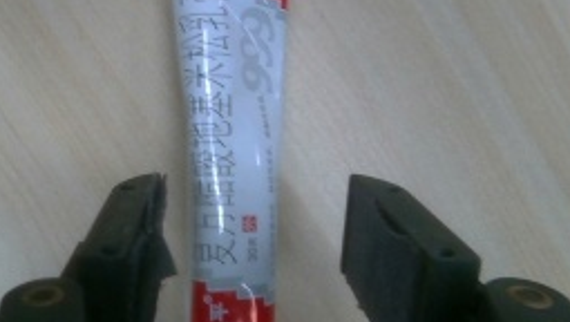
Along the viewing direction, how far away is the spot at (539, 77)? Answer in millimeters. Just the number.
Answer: 151
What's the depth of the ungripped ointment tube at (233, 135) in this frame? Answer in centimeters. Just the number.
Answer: 11.3
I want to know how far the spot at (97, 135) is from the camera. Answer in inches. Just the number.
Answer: 4.8
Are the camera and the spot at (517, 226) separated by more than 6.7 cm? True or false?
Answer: true
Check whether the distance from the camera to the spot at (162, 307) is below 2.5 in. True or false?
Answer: false
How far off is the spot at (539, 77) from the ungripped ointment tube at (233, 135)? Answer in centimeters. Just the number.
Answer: 9.3
